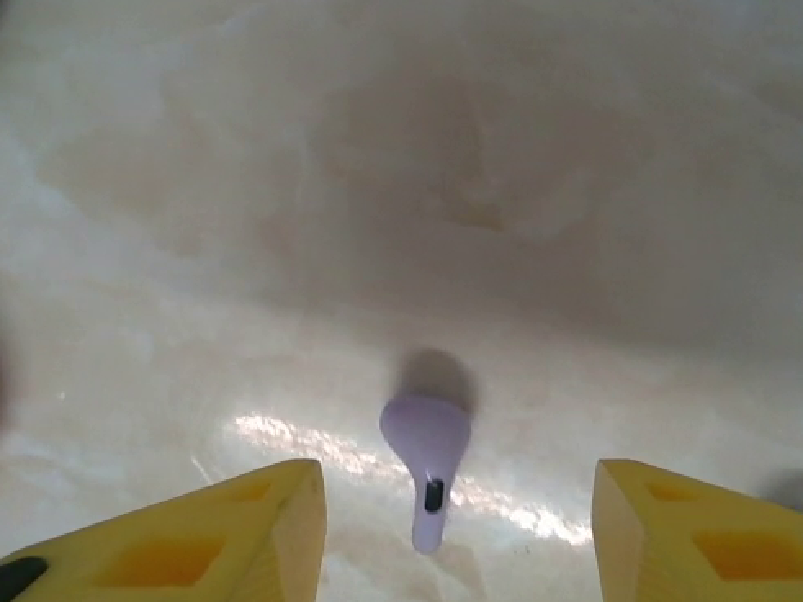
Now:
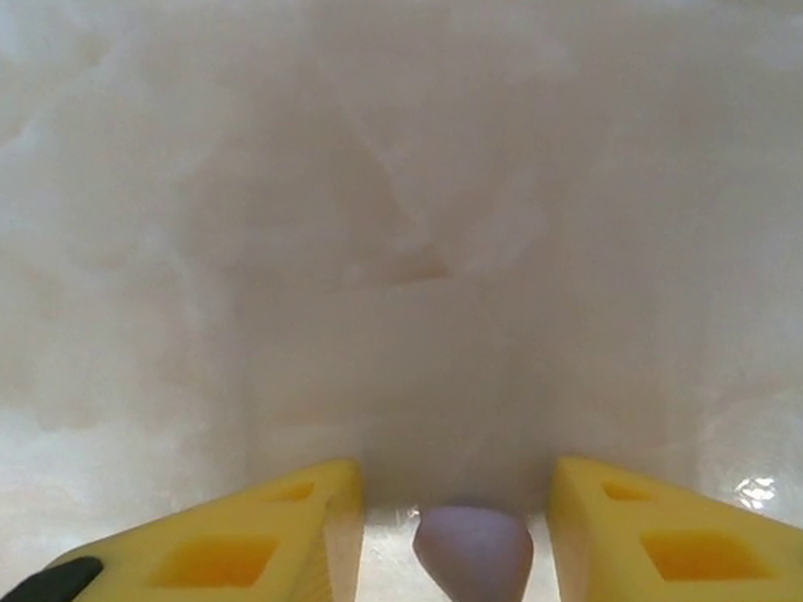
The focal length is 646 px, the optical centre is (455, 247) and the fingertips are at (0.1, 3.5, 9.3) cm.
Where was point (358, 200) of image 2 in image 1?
[454, 152]
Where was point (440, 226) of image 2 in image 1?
[507, 192]
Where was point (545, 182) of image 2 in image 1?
[594, 184]
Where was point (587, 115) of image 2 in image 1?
[640, 146]
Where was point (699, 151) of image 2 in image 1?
[708, 199]
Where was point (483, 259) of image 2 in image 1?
[530, 226]
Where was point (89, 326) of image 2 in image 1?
[221, 179]
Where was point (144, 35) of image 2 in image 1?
out of view
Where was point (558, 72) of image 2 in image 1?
[630, 109]
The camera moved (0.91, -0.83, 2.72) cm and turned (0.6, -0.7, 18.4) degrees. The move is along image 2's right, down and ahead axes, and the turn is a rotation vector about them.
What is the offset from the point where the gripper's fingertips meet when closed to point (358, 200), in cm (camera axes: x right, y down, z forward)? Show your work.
Match in image 1: (454, 152)
Lens distortion: small
Without the rotation = (454, 152) rotated by (-0.6, 0.7, -18.4) degrees = (433, 163)
Disparity in x = 433 − 358 = 75 px
Pixels from centre = 433 − 455 = -22 px
Depth = (focal length × move right − pixels from centre × move ahead) ÷ disparity = (646 × 0.91 − (-22) × 2.72) ÷ 75 = (587.86 − (-59.84)) ÷ 75 = 647.7 ÷ 75 = 8.6 cm
Right of the camera = (x − centre x) × depth ÷ focal length = (358 − 455) × 8.6 ÷ 646 = -1.3 cm
Down from the camera = (y − centre y) × depth ÷ focal length = (200 − 247) × 8.6 ÷ 646 = -0.6 cm
Offset = (right, down, depth) − fingertips = (-1.3, -0.6, 8.6) − (0.1, 3.5, 9.3) = (-1.4, -4.1, -0.7) cm
Between the fingers? no
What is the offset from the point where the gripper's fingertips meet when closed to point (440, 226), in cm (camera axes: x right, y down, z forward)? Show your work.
Match in image 1: (507, 192)
Lens distortion: small
Without the rotation = (507, 192) rotated by (-0.6, 0.7, -18.4) degrees = (496, 184)
Disparity in x = 496 − 440 = 56 px
Pixels from centre = 496 − 455 = 41 px
Depth = (focal length × move right − pixels from centre × move ahead) ÷ disparity = (646 × 0.91 − 41 × 2.72) ÷ 56 = (587.86 − 111.52) ÷ 56 = 476.34 ÷ 56 = 8.5 cm
Right of the camera = (x − centre x) × depth ÷ focal length = (440 − 455) × 8.5 ÷ 646 = -0.2 cm
Down from the camera = (y − centre y) × depth ÷ focal length = (226 − 247) × 8.5 ÷ 646 = -0.3 cm
Offset = (right, down, depth) − fingertips = (-0.2, -0.3, 8.5) − (0.1, 3.5, 9.3) = (-0.3, -3.8, -0.8) cm
Between the fingers? no
